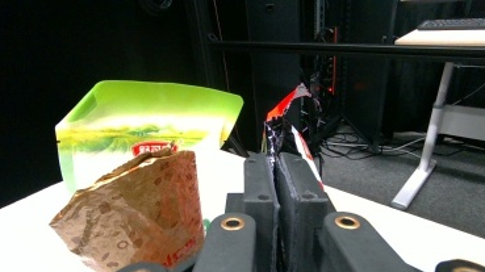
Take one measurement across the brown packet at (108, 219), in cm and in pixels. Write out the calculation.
True size ~ 8.5 cm
Opposite edges: (55, 229), (198, 203)
Size in the image = sqrt((198 - 55)**2 + (229 - 203)**2) = 145 px
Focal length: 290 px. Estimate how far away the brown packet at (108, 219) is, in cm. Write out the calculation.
Depth = focal length * true size / size in the image = 290 * 8.5 / 145 = 17.0 cm
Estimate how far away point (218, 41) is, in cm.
133.9
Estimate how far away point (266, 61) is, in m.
1.519
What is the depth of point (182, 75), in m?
1.454
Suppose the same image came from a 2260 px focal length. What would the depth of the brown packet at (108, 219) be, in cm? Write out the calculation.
Depth = focal length * true size / size in the image = 2260 * 8.5 / 145 = 132.5 cm
